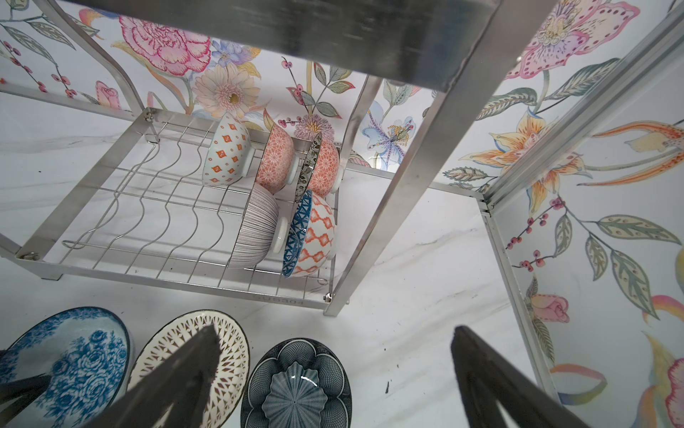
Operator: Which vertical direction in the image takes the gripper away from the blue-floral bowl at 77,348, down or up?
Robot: Up.
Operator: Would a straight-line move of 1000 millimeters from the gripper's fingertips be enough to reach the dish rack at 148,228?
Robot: Yes.
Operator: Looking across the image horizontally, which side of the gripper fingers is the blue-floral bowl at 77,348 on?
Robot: Left.
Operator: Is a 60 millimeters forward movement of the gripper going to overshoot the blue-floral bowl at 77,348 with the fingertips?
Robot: No.
